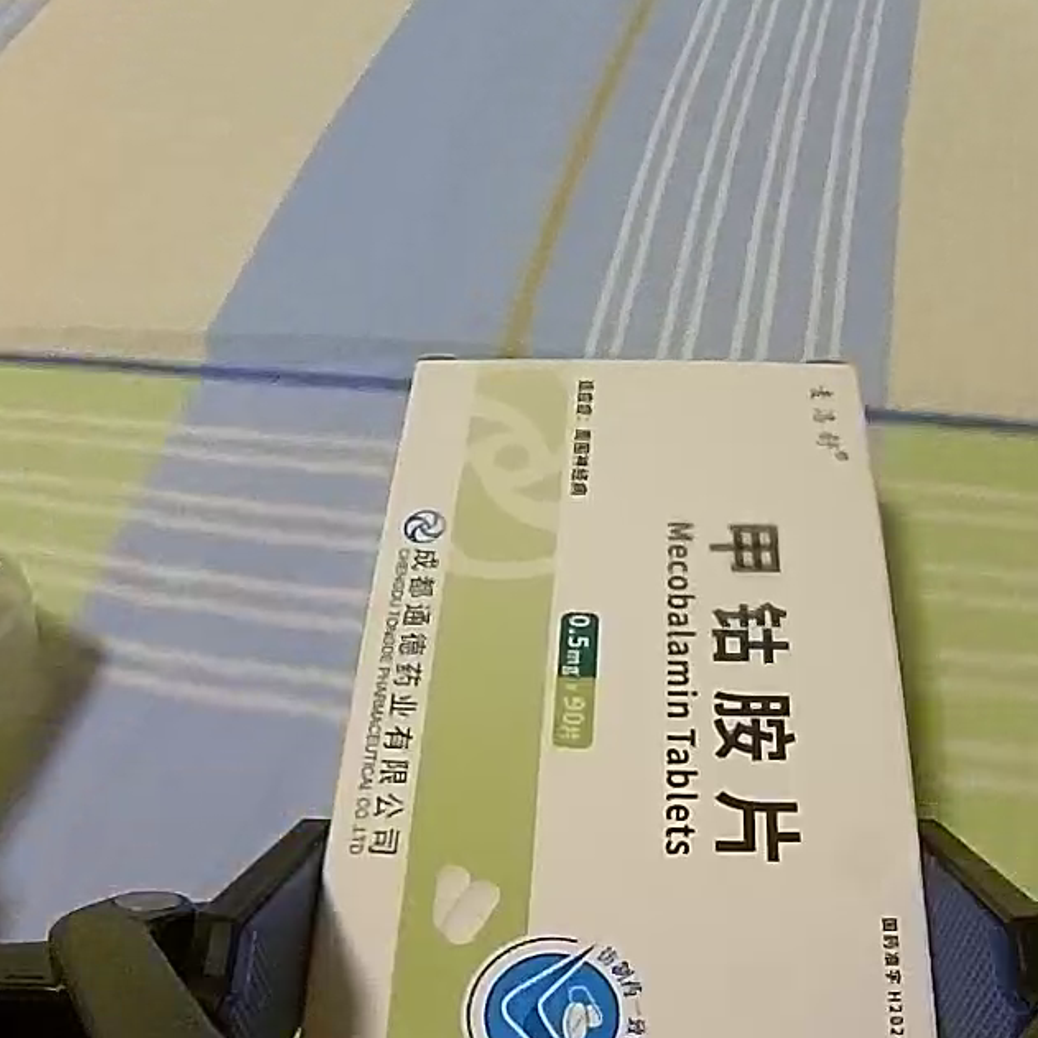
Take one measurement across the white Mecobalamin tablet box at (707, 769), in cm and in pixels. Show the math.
Actual span ≈ 6.3 cm
Edge pixels: (341, 768), (908, 771)
Span in the image = √((908 - 341)² + (771 - 768)²) = 567 px
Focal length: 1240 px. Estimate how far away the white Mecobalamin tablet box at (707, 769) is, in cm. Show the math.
Distance = focal length · actual span / span in the image = 1240 · 6.3 / 567 = 13.8 cm
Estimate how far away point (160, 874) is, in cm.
18.8
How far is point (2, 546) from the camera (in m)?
0.232
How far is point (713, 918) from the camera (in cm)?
12.3
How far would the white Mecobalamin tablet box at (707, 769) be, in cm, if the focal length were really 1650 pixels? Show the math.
Distance = focal length · actual span / span in the image = 1650 · 6.3 / 567 = 18.3 cm
